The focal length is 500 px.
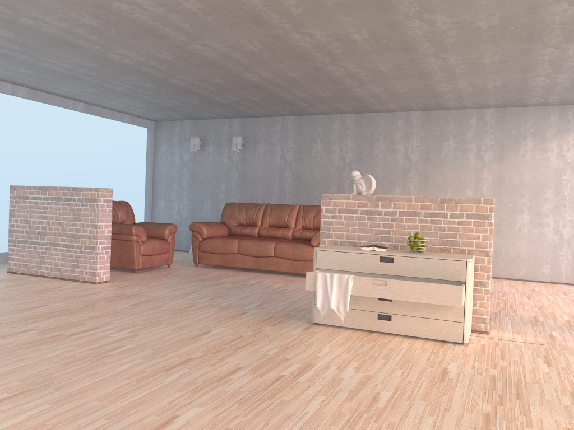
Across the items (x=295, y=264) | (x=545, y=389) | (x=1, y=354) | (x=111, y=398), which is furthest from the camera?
(x=295, y=264)

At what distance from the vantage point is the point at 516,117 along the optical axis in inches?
279

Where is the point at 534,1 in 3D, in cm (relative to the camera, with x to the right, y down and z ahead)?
(177, -153, 356)

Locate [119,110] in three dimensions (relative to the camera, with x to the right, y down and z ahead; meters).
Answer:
(-2.89, -1.80, 8.57)

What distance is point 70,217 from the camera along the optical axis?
559cm

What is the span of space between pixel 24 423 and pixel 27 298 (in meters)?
2.82

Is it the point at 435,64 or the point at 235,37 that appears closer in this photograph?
the point at 235,37

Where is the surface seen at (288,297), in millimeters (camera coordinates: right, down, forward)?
(14, 845, 5115)

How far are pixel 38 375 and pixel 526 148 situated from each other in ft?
22.0

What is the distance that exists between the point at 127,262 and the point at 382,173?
13.3ft

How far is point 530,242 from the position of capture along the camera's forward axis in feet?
23.0

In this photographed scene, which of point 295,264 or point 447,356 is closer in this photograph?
point 447,356

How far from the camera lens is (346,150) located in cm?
810

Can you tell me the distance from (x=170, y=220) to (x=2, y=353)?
260 inches

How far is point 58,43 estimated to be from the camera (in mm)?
4956

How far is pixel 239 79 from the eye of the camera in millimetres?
6101

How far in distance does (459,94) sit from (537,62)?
4.85 ft

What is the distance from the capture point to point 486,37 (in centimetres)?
434

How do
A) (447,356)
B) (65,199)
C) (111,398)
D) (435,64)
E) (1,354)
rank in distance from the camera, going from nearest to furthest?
1. (111,398)
2. (1,354)
3. (447,356)
4. (435,64)
5. (65,199)

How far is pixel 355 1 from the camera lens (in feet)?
12.1

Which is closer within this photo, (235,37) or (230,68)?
(235,37)

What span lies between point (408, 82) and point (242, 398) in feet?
15.2

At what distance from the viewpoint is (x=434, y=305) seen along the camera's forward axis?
357 cm
